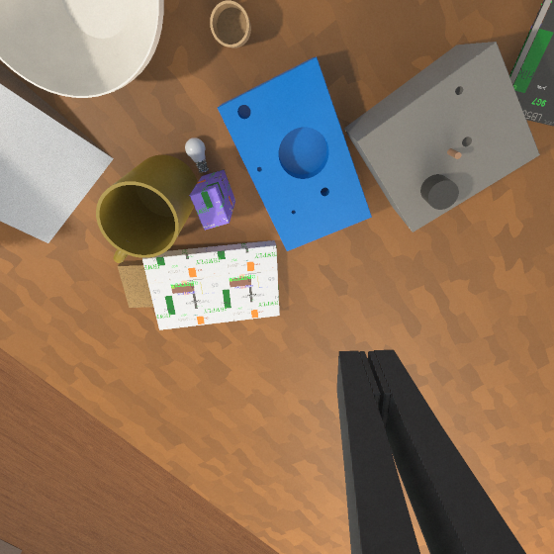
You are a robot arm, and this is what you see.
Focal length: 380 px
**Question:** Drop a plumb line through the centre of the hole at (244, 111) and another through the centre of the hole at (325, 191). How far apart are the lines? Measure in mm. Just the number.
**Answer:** 112

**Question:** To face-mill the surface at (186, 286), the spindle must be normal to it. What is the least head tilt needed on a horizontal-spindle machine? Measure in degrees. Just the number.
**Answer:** 82

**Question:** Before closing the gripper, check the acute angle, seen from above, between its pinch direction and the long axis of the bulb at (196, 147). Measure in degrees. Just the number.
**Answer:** 75

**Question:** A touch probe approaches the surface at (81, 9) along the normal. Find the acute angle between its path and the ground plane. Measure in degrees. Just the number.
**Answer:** 90

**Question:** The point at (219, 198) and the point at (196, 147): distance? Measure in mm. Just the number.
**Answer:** 68

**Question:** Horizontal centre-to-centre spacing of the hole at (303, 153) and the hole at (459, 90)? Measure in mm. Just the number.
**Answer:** 138

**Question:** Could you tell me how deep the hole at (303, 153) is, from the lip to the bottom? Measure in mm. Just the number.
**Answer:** 18

